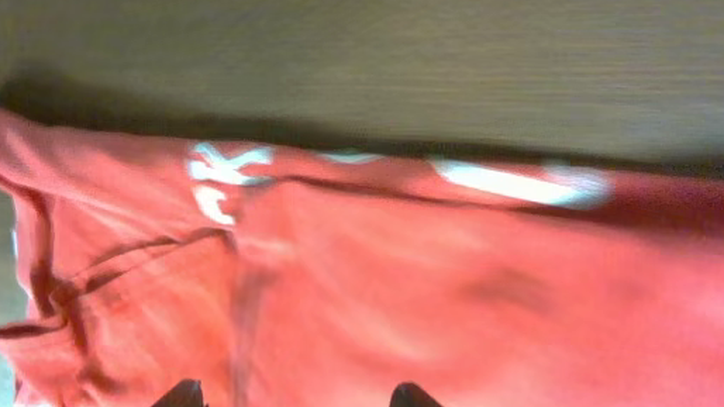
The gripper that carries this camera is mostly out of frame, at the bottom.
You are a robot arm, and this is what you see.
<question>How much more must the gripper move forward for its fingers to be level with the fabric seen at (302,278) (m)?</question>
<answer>0.106</answer>
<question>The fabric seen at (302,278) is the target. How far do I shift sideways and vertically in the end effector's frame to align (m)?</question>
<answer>right 0.002; down 0.030</answer>
